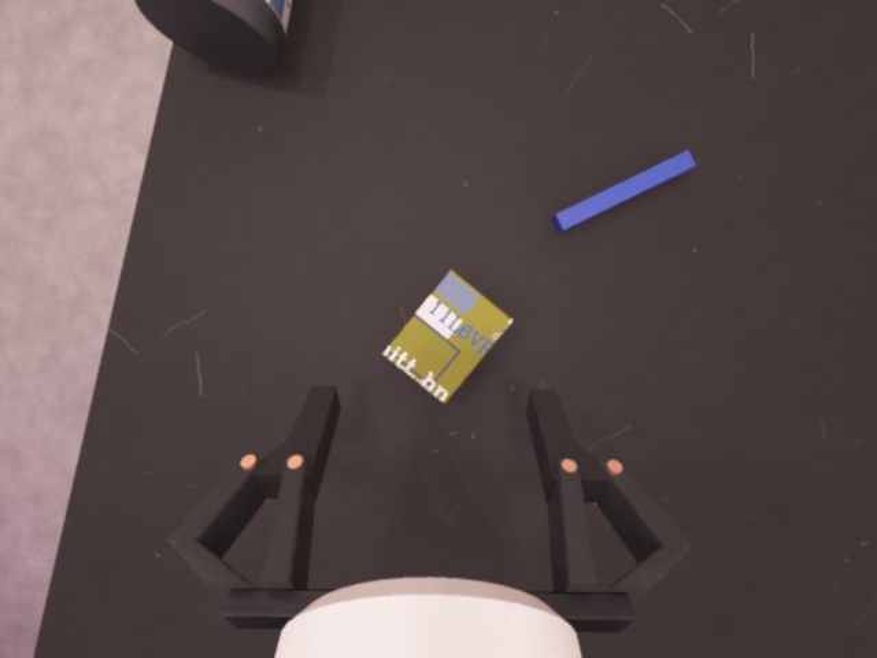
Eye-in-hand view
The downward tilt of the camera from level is 87 degrees.
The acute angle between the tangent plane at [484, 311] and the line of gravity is 90 degrees.
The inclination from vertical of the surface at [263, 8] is 21 degrees.
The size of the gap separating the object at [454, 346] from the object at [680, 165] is 2.3 inches.
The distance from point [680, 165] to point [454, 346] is 6.3 inches.
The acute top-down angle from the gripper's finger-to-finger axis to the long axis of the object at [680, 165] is 27 degrees.
